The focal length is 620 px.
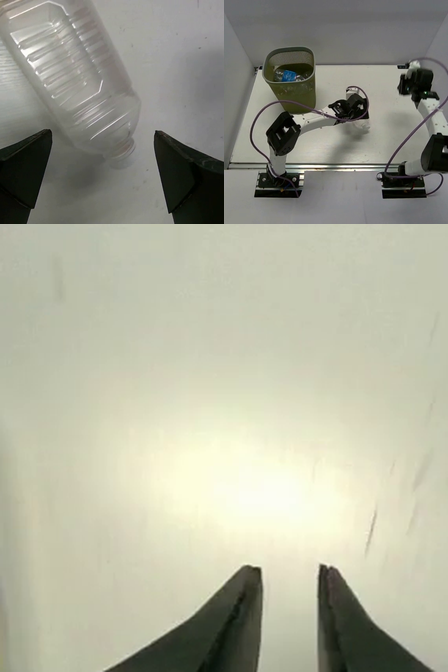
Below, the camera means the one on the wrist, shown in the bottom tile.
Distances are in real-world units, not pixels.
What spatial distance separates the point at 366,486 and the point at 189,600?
0.115 meters

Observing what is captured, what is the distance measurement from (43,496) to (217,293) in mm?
151

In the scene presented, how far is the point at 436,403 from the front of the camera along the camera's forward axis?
0.335 meters

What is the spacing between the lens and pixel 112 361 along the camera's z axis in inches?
14.51

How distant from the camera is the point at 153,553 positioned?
1.120 ft

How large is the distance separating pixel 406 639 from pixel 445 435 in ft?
0.374

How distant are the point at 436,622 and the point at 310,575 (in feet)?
0.236

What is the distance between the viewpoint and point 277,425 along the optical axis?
1.135ft

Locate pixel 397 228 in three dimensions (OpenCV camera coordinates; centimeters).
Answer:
(10.1, -12.8, 36.1)

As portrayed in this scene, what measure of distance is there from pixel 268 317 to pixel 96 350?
0.099 meters

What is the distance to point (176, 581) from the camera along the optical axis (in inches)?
13.22

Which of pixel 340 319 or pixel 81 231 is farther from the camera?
pixel 81 231

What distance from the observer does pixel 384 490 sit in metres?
0.329

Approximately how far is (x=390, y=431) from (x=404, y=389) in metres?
0.025

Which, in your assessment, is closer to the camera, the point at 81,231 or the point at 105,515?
the point at 105,515

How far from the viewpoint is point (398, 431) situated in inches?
13.17

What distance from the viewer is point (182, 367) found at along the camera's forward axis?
362mm

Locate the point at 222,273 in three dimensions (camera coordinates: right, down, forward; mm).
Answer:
(0, -100, 371)

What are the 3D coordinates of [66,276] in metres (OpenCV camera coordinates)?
(-0.089, -0.098, 0.385)

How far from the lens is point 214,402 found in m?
0.354
